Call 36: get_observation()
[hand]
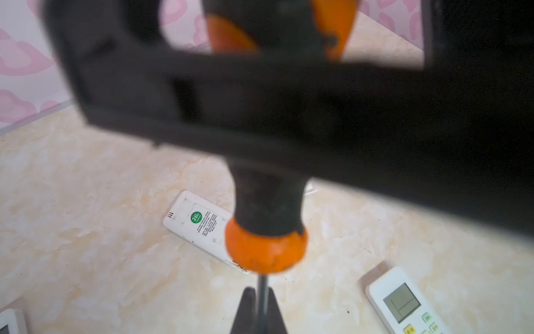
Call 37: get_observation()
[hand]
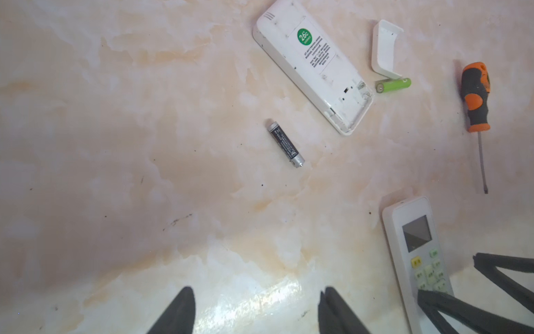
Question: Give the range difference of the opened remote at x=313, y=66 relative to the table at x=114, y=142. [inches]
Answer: The opened remote at x=313, y=66 is 1.9 inches farther back.

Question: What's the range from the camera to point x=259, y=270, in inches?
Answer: It's roughly 7.3 inches from the lens.

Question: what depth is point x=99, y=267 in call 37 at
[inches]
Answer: About 5.8 inches from the camera.

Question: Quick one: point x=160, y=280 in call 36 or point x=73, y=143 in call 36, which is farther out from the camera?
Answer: Probably point x=73, y=143 in call 36.

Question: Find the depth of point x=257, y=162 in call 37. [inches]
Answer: I'd estimate 7.7 inches.

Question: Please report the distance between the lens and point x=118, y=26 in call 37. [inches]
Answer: Close to 6.6 inches.

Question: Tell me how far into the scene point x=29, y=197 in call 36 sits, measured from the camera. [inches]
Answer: 12.3 inches from the camera.

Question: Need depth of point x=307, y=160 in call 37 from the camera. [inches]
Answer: 8.5 inches.

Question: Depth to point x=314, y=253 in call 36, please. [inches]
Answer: Roughly 11.9 inches.

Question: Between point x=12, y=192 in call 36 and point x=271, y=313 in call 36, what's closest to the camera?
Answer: Point x=271, y=313 in call 36 is nearer.

